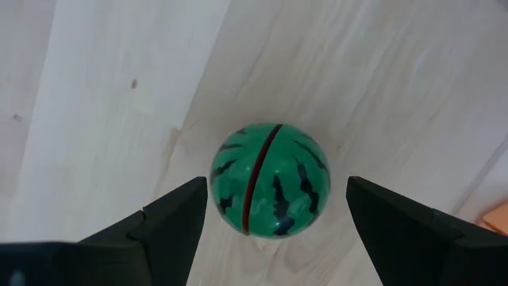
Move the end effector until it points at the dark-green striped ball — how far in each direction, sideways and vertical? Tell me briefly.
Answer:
About 0.4 centimeters to the left and 0.2 centimeters down.
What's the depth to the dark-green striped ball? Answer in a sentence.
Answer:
It's about 11.3 centimeters away.
